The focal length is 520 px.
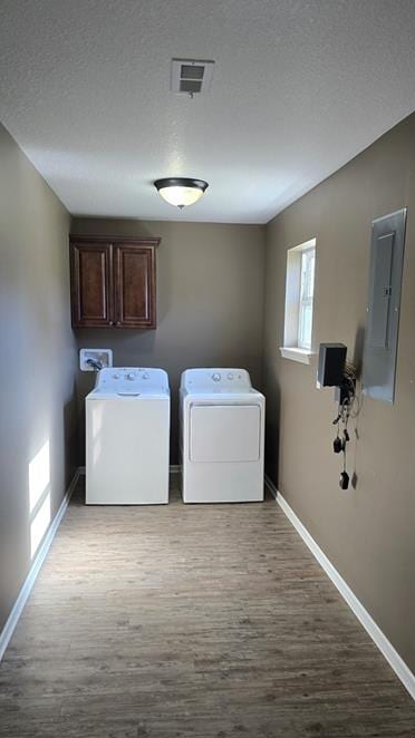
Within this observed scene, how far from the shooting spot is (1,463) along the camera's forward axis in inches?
87.3

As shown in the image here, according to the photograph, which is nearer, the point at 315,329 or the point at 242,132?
the point at 242,132

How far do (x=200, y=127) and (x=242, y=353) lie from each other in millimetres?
2730

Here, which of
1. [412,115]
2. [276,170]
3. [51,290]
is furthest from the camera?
[51,290]

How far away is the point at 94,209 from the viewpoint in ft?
13.7

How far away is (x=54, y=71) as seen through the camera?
181cm

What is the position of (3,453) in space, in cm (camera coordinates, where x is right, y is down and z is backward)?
(-89, 37, -225)

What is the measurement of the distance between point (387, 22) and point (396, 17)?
0.10ft

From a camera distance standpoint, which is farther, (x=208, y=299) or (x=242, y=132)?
(x=208, y=299)

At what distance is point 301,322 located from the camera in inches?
160

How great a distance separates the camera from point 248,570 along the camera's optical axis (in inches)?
116

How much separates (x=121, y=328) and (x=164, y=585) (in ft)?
7.85

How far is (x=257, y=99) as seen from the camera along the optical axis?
2017 millimetres

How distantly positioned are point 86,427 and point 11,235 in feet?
5.82

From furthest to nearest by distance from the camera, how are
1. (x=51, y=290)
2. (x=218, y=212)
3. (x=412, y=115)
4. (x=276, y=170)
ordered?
(x=218, y=212) → (x=51, y=290) → (x=276, y=170) → (x=412, y=115)

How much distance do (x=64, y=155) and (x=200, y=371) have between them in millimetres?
2211

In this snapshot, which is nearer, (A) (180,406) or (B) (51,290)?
(B) (51,290)

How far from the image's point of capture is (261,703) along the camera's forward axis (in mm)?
1905

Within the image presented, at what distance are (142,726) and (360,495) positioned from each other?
1393mm

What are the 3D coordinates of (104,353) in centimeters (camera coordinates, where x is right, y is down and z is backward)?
(-92, -13, -465)

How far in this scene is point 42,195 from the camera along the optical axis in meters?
3.20

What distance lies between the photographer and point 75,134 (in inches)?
94.8

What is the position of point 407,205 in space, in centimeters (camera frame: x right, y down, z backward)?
(81, -66, -215)
